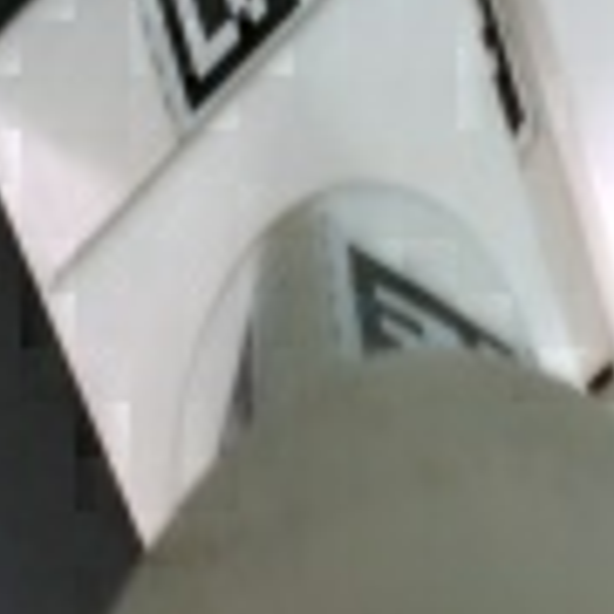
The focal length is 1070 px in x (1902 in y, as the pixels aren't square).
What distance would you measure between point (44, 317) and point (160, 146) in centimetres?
3.6

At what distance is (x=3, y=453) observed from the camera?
200mm

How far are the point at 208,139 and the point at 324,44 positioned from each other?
16 mm

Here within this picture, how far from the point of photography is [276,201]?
0.441ft

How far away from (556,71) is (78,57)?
77mm

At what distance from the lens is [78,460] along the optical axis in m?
0.20

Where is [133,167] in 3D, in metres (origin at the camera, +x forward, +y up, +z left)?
(0.175, 0.013, 0.028)

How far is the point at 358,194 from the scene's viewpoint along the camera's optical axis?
0.441ft

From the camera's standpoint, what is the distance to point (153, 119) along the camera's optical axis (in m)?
0.17

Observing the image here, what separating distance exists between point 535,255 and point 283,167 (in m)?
0.03

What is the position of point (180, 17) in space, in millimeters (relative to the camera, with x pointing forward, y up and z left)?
(175, 26, 20)

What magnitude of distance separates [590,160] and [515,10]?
0.068 ft

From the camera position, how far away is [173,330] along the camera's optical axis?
13.6 cm

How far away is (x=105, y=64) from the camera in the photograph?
0.18 m

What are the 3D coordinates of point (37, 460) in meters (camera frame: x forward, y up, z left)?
(0.201, -0.016, 0.049)

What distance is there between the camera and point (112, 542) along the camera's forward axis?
20.5 cm

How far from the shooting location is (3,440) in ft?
0.66
